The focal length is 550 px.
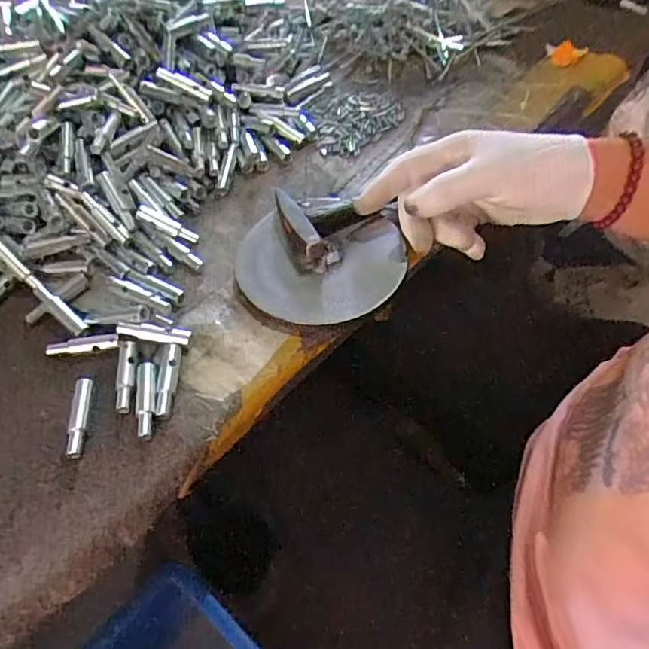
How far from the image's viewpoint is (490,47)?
0.596 meters

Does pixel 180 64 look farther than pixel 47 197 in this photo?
Yes

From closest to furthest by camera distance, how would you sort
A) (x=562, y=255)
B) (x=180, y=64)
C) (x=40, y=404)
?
(x=40, y=404) < (x=180, y=64) < (x=562, y=255)

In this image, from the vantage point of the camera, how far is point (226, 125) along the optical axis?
501mm

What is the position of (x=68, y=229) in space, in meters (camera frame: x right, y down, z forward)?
(-0.199, -0.074, 0.428)

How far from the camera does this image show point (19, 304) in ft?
1.344

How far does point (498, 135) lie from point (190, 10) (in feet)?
1.129

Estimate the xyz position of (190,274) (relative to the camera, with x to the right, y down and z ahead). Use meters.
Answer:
(-0.102, -0.038, 0.419)

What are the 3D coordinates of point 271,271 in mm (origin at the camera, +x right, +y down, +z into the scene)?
(-40, -40, 414)

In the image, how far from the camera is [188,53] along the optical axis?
515 mm

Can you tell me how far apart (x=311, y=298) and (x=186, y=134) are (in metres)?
0.202

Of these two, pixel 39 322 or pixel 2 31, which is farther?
pixel 2 31

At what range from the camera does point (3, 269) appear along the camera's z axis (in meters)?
0.425

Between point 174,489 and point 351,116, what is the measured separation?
37.2 cm

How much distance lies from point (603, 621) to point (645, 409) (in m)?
0.108

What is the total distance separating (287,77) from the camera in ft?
1.809

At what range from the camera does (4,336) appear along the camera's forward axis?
402mm

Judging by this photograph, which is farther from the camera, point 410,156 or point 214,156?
point 214,156

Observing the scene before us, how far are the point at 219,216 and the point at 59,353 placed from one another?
6.56 inches

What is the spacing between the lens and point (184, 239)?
0.436 metres

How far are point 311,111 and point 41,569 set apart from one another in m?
0.442

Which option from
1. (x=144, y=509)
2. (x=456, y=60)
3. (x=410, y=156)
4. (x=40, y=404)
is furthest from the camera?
(x=456, y=60)

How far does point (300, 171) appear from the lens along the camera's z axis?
48.9 cm
